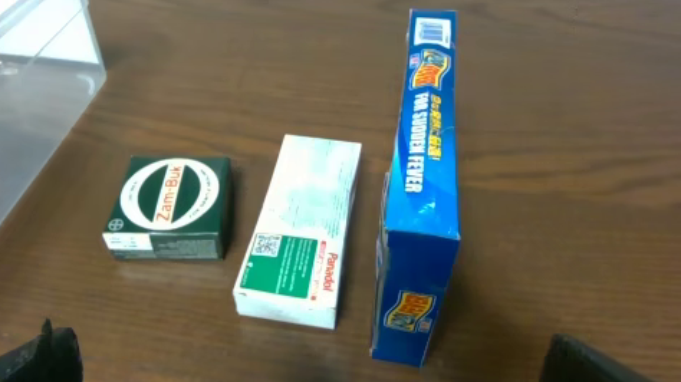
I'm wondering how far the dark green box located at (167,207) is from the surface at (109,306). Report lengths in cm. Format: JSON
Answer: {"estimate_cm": 6.1}
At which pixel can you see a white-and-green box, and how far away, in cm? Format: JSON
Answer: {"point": [302, 230], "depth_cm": 24.8}
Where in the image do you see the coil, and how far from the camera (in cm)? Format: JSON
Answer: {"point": null, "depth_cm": null}
